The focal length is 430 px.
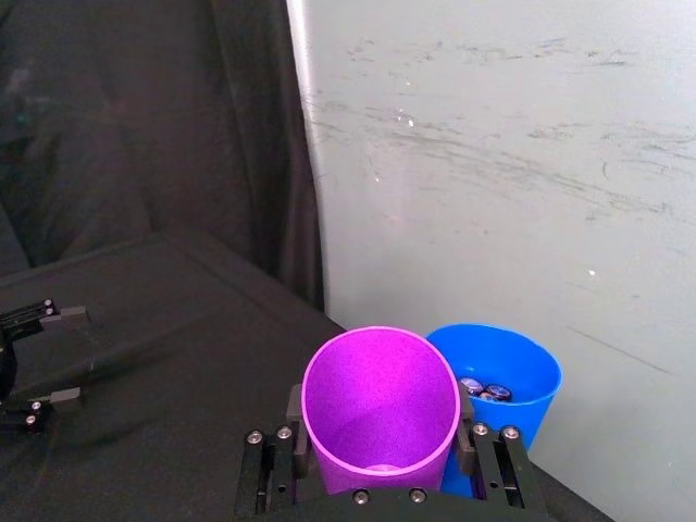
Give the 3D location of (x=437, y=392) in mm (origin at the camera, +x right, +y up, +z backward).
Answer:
(34, -49, -159)

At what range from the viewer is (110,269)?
66.4 centimetres

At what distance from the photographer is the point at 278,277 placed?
98.1 cm

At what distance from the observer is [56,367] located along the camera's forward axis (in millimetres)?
469

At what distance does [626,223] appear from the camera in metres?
0.469

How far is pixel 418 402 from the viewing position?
16.8 centimetres

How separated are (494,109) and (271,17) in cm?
46.1

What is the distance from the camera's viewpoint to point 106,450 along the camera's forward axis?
1.222ft

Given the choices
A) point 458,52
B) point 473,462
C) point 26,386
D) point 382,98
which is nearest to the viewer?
point 473,462

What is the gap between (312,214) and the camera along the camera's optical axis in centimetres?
95.0

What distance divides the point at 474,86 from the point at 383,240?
34.3 centimetres

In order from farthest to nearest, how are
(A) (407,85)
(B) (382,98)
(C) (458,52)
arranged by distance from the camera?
(B) (382,98)
(A) (407,85)
(C) (458,52)

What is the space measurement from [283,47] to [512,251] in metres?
0.564

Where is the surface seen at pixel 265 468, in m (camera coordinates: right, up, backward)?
(-0.026, -0.066, -0.136)

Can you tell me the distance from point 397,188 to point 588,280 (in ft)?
1.131

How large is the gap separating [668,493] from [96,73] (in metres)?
0.983

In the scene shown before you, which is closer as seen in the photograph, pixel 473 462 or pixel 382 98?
pixel 473 462

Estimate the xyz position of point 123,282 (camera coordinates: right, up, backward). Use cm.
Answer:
(-32.9, -3.0, -62.7)

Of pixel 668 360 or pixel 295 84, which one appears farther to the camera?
pixel 295 84

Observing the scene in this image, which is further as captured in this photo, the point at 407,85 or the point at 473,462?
the point at 407,85

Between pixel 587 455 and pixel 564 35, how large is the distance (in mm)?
558

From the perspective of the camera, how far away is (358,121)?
0.779 metres

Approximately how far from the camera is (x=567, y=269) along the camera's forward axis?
54.3cm
